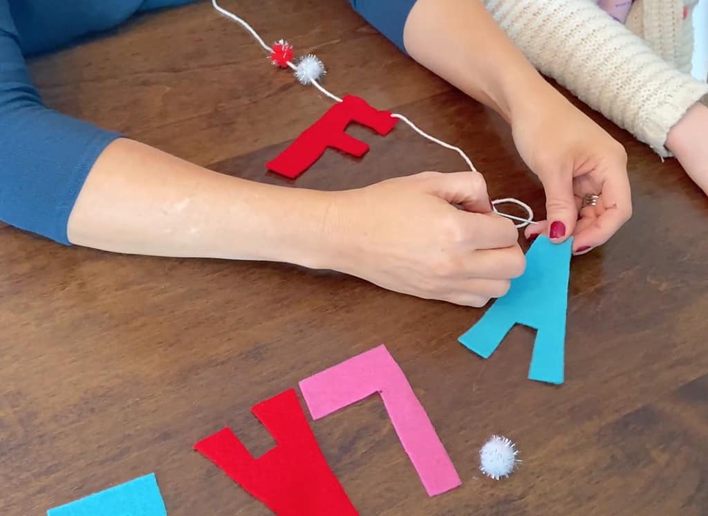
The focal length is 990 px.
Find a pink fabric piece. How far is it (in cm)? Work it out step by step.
Pixel: (397, 407)
Endpoints: (333, 366), (461, 481)
Apparent size = sqrt((461 - 333)^2 + (481 - 366)^2) = 172 px
Actual size: about 8.0 cm
Distance from the camera = focal length * actual size / apparent size = 990 * 8.0 / 172 = 46.0 cm
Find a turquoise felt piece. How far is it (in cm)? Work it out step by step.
Pixel: (532, 310)
Endpoints: (529, 377), (556, 244)
Apparent size = sqrt((556 - 529)^2 + (377 - 244)^2) = 136 px
Actual size: about 6.8 cm
Distance from the camera = focal length * actual size / apparent size = 990 * 6.8 / 136 = 49.5 cm
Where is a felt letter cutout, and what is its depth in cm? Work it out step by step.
Pixel: (282, 463)
Endpoints: (225, 428), (355, 514)
Apparent size = sqrt((355 - 225)^2 + (514 - 428)^2) = 156 px
Actual size: about 7.0 cm
Distance from the camera = focal length * actual size / apparent size = 990 * 7.0 / 156 = 44.4 cm
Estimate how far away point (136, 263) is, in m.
0.508
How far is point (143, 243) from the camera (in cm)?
49.9
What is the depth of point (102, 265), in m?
0.506
